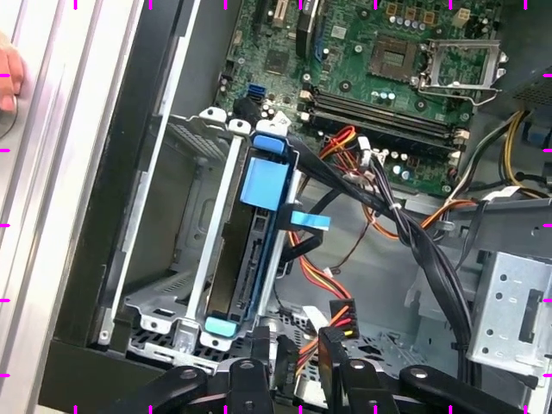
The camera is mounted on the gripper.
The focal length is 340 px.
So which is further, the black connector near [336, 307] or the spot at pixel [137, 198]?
My answer is the black connector near [336, 307].

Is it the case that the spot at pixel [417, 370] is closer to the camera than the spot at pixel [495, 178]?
yes

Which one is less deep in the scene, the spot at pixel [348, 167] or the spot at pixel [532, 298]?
It's the spot at pixel [532, 298].

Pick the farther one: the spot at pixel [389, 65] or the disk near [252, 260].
The spot at pixel [389, 65] sits farther back.

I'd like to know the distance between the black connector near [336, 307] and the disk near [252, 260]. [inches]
The distance is about 2.5 inches.

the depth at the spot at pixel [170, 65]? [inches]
It's 7.3 inches away.

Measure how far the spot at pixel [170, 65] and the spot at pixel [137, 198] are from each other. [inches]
I get 2.9 inches.

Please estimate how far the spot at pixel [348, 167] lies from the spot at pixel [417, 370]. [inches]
That's roughly 7.4 inches.

